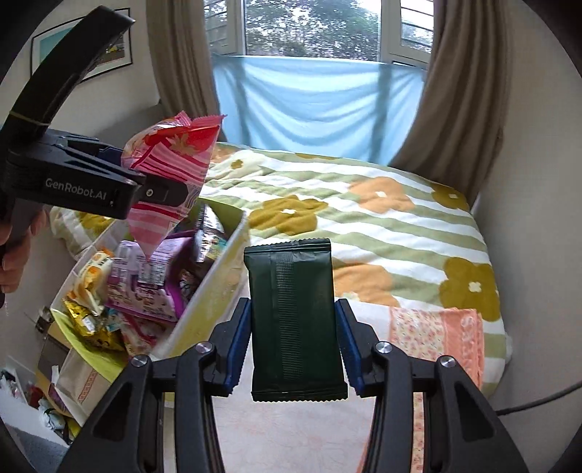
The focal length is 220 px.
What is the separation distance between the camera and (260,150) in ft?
3.551

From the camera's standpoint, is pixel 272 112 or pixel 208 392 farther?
pixel 272 112

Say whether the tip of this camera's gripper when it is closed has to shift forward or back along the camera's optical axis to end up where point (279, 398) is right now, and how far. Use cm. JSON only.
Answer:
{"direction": "back", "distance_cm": 3.3}

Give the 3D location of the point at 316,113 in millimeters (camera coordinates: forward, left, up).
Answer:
(1182, -159, 815)

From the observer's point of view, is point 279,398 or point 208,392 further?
point 279,398

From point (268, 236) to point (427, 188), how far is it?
2.626ft

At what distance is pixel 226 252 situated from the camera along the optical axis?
10.73 inches

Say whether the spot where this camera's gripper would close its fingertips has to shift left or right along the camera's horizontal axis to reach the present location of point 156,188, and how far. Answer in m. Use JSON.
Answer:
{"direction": "left", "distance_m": 0.093}

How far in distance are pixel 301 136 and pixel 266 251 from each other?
137.4 cm

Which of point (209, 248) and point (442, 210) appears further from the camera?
point (442, 210)

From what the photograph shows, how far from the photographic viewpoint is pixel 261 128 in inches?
52.69

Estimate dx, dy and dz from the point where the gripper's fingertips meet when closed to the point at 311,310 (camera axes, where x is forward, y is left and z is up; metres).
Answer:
(-0.016, -0.010, 0.004)

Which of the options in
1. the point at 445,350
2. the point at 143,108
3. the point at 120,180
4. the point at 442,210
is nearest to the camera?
the point at 120,180

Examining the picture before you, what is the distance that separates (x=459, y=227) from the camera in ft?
2.301

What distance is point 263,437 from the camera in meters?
0.203

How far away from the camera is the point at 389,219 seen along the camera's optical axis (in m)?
0.749

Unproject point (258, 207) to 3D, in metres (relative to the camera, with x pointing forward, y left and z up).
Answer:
(0.819, 0.116, 0.148)

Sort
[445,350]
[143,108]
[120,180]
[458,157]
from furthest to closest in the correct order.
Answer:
1. [143,108]
2. [458,157]
3. [445,350]
4. [120,180]

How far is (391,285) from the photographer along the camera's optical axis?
0.562m

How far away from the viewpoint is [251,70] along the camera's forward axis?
42.06 inches

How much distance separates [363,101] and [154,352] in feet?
4.654

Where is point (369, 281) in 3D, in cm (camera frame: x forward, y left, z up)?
(58.0, -21.4, -9.3)

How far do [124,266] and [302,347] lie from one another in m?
0.256

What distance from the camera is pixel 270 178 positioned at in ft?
3.190

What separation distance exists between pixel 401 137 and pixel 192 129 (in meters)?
1.370

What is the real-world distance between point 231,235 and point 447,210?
0.909m

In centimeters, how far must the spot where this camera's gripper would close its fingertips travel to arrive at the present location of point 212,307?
18.4
